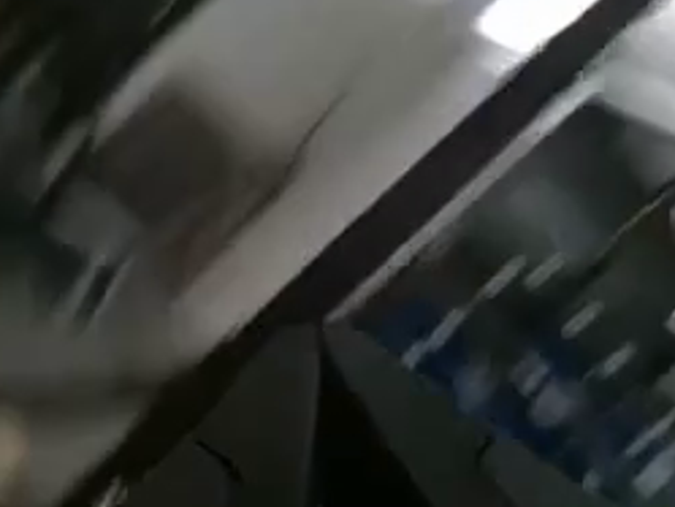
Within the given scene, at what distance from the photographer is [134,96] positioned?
9.297ft

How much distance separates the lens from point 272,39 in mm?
3427

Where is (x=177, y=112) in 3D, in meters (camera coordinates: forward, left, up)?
(2.834, 0.529, 0.464)

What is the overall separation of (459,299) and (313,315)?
348.1 cm

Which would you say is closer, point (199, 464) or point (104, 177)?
point (199, 464)

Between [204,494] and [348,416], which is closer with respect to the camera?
[204,494]

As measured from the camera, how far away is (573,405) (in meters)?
4.099

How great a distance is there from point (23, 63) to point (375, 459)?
2803 mm

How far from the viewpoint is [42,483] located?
2.748ft

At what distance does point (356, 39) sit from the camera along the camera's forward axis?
3659 mm

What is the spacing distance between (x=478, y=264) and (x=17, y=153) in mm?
2356

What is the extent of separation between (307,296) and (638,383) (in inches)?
143.66

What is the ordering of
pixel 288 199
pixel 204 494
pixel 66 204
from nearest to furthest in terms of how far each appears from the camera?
pixel 204 494 → pixel 66 204 → pixel 288 199

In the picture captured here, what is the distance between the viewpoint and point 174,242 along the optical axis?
9.099ft

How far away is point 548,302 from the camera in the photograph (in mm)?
4140

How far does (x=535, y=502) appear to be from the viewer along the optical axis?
0.218ft

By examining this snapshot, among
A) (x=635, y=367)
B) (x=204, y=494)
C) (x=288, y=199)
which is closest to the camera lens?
(x=204, y=494)

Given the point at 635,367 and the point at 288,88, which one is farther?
the point at 635,367

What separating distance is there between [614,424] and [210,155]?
2298 mm

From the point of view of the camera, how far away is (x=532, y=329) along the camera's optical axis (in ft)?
13.551

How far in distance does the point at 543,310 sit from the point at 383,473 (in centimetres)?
417.0

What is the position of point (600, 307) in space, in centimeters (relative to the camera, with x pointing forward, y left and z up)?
(412.6, -117.0, -23.8)

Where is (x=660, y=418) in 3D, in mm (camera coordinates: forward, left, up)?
(4084, -1405, -721)
